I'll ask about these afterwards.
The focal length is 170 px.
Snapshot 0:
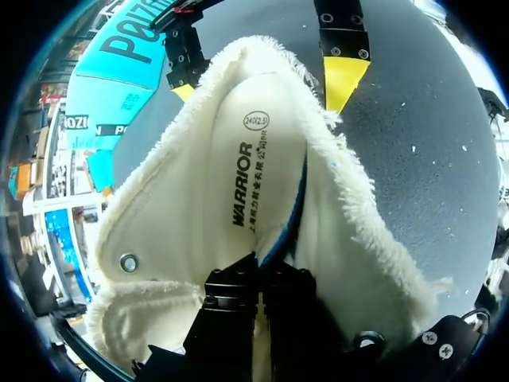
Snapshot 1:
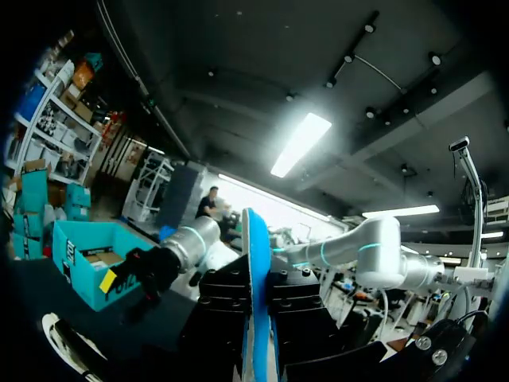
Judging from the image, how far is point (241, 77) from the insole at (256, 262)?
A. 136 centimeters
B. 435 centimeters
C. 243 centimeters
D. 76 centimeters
C.
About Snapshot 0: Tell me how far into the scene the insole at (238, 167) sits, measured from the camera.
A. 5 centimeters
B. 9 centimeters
B.
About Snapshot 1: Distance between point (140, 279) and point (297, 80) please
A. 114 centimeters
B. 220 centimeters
B.
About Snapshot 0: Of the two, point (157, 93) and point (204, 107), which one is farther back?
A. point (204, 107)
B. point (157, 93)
B.
